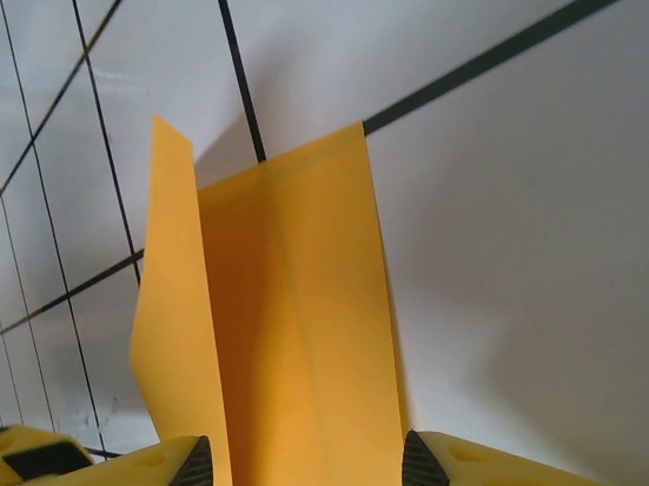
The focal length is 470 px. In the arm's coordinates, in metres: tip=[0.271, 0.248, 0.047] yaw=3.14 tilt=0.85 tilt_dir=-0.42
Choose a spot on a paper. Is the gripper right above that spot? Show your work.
Paper: pixel (286, 305)
Going straight down, the gripper lands at: (410, 404)
Gap right in the picture ≈ -0.043 m
Gap up in the picture ≈ 0.021 m
Picture right, in the arm's axes = (cos(yaw), sin(yaw)) = (cos(3.14), sin(3.14)) = (-1.000, 0.002)
Picture up, in the arm's axes = (-sin(yaw), cos(yaw)) = (-0.002, -1.000)
Move = gap right · picture right + gap up · picture up = -0.043 · (-1.000, 0.002) + 0.021 · (-0.002, -1.000) = (0.043, -0.021) m
Goal = tip + move = (0.271, 0.248) + (0.043, -0.021) = (0.314, 0.227) m
Distance to move = √(0.043² + (-0.021)²) = 0.048 m
Lined up (within 0.02 m)? 0.048 ≥ 0.02, so no
